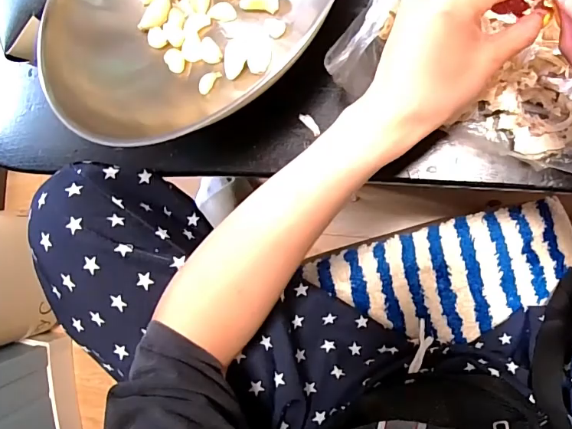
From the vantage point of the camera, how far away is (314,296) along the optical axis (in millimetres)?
412

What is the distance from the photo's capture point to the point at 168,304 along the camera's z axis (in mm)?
304

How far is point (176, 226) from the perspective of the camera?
390mm

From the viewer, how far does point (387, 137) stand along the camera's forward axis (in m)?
0.248

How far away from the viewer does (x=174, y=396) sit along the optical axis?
26.2 cm

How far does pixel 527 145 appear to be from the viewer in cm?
30.6

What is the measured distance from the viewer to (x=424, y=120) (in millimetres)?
245

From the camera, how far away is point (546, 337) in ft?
1.269

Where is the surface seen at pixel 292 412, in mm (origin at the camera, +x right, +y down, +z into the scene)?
(-1, 162, 370)

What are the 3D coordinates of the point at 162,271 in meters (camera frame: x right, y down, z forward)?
(-0.096, 0.038, 0.348)

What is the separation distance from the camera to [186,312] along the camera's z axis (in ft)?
0.952
